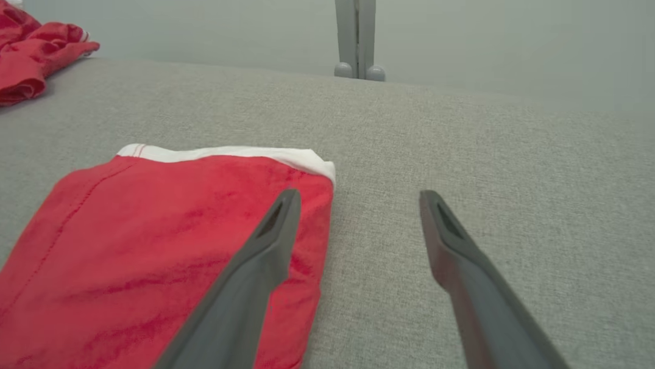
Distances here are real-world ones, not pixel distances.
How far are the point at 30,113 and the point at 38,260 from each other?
0.295 metres

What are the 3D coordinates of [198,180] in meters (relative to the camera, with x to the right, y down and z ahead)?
(-0.074, -0.003, 0.179)

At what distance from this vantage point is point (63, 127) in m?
0.318

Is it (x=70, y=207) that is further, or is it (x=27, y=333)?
(x=70, y=207)

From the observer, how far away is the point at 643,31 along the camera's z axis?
0.442m

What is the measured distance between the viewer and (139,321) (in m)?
0.145

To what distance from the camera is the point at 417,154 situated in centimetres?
25.4

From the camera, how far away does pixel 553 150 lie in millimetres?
249

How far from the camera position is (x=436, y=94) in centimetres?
32.2

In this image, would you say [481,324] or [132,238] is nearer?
[481,324]

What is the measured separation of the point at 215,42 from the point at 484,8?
0.566 metres

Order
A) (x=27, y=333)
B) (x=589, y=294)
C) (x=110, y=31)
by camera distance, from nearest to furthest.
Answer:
1. (x=27, y=333)
2. (x=589, y=294)
3. (x=110, y=31)

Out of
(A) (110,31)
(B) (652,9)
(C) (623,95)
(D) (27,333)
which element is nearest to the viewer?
(D) (27,333)

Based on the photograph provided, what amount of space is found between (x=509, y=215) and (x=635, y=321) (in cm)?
8.9

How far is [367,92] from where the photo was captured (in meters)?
0.331

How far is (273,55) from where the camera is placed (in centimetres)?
67.3

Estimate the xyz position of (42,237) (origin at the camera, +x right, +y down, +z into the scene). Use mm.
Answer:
(-151, 28, 164)

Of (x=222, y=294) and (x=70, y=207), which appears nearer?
(x=222, y=294)

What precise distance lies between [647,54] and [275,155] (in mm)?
695

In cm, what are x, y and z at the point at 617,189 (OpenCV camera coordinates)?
(22.9, 0.4, 21.7)

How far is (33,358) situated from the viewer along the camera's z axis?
0.447 feet

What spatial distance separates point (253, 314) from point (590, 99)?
0.747 meters

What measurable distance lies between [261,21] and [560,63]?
0.598m
